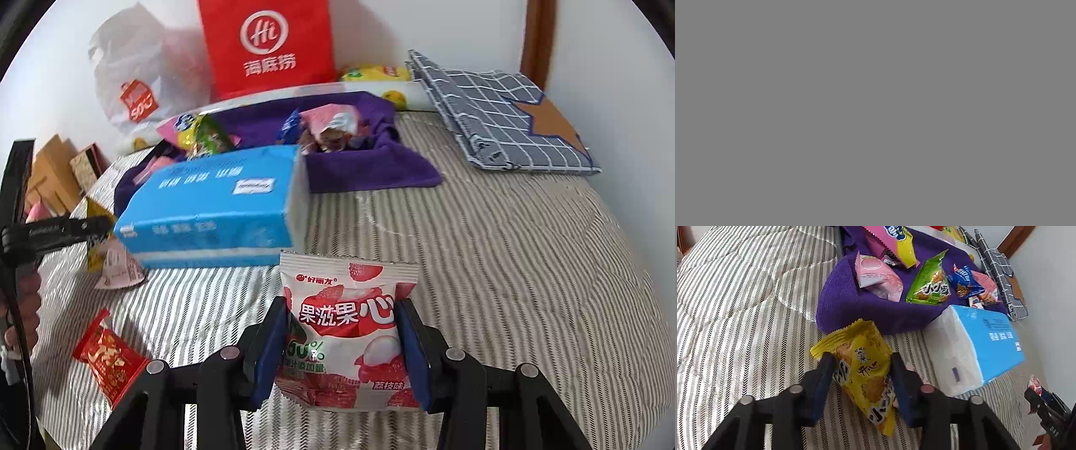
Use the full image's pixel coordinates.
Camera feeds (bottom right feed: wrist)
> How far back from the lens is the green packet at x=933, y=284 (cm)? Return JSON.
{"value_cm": 19.9}
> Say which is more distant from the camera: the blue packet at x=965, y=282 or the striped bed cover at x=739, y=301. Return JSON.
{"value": "blue packet"}
